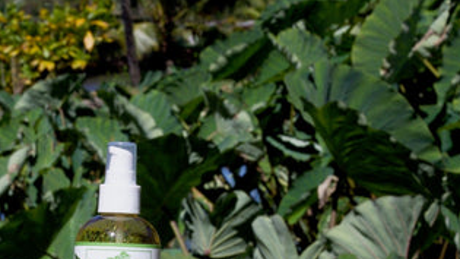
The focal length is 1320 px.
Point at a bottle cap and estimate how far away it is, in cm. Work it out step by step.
Position in the image: (120, 182)
Endpoints: (119, 212), (123, 142)
Size in the image = sqrt((123 - 119)**2 + (212 - 142)**2) = 70 px
Actual size ~ 4.6 cm
Distance from the camera = focal length * actual size / size in the image = 1320 * 4.6 / 70 = 86.7 cm
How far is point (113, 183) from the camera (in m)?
0.875
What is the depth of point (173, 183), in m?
1.223
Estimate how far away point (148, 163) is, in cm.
118.7
